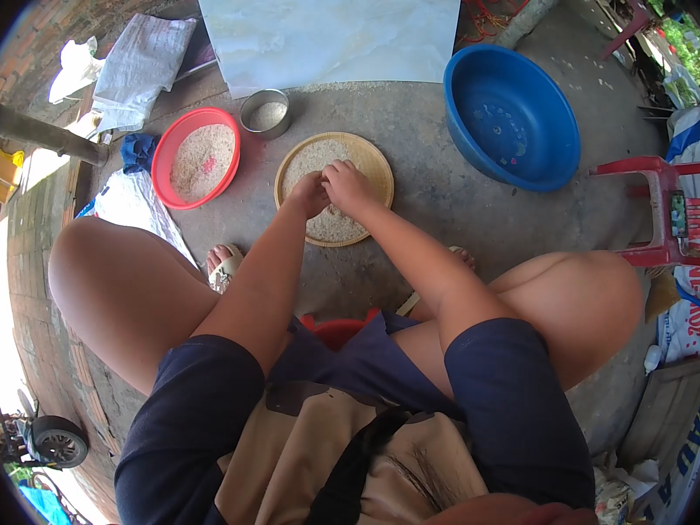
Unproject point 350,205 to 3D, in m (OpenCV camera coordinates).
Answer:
(0.001, -0.097, 0.452)

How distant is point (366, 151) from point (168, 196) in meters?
0.512

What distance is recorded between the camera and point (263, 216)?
61.4 cm

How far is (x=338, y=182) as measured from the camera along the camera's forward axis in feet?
1.507

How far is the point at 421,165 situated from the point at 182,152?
0.623 meters

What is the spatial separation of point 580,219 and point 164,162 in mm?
1225

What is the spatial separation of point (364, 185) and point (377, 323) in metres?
0.240

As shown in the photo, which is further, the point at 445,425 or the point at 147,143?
the point at 147,143

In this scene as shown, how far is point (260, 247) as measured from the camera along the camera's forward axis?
1.108 feet

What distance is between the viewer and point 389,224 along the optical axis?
15.23 inches

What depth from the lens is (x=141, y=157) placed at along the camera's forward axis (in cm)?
56.6

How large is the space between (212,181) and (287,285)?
1.441ft

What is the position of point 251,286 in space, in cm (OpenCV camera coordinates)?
(-11.1, 2.7, 29.0)

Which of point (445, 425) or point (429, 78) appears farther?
point (429, 78)

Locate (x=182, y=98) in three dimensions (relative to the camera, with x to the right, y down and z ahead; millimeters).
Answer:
(-515, -492, 587)

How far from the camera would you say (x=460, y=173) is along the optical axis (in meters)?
0.603

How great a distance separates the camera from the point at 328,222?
59.9cm

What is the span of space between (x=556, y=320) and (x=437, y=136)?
1.792ft

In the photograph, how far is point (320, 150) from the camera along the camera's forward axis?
1.952 ft

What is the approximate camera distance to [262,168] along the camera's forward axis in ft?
2.004
